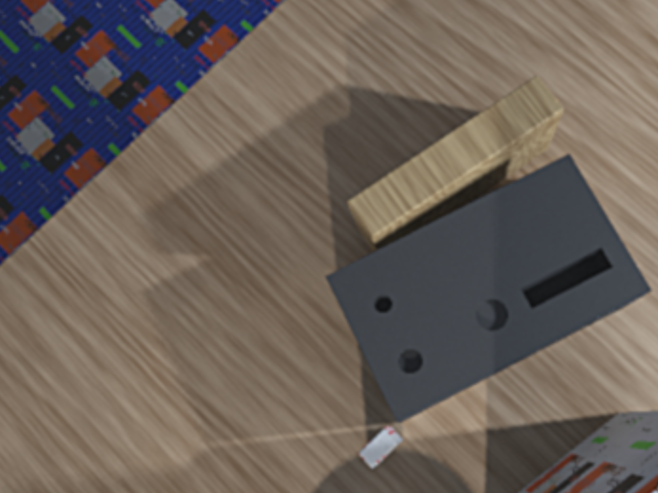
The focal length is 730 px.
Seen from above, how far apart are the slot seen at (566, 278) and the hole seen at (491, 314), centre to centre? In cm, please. Around 4.7 cm.
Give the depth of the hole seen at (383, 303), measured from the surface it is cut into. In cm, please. Around 0.9 cm.
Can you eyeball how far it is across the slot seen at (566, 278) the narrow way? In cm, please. Around 1.3 cm.
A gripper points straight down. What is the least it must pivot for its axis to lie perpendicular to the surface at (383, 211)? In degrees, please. Around 0°.
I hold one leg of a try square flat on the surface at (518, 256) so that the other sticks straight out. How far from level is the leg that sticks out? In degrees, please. Around 90°.
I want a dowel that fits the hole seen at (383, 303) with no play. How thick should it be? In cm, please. Around 1.1 cm.
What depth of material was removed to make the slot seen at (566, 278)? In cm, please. Around 2.0 cm.
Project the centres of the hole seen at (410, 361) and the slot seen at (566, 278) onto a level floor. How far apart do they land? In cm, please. Around 10.0 cm.
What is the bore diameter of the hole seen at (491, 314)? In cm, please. Around 1.8 cm.
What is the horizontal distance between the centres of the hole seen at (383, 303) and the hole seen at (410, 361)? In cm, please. Around 3.6 cm.
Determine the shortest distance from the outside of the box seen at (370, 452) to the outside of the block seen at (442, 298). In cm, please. Around 0.7 cm.
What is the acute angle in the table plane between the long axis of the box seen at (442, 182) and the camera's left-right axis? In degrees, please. Around 33°.
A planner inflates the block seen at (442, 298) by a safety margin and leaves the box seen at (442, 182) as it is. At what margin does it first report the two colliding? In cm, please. Around 0.6 cm.
